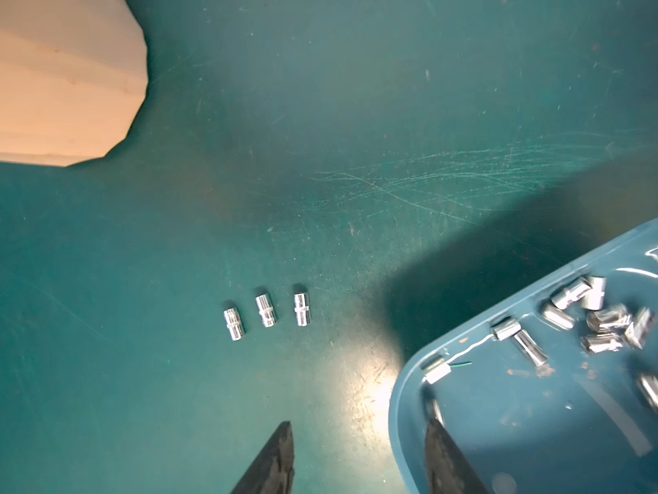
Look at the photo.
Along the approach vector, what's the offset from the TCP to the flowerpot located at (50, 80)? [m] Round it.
0.13 meters forward.

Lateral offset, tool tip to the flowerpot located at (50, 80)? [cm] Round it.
That's 19 centimeters left.

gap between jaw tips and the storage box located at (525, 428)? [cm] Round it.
The gap is 20 centimeters.

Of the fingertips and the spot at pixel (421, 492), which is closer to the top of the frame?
The fingertips are nearer the top of the frame than the spot at pixel (421, 492).

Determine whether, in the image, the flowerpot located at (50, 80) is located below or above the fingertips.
In the image, the flowerpot located at (50, 80) is above the fingertips.

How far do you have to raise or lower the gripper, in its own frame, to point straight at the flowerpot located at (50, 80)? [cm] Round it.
It's 10 centimeters up.

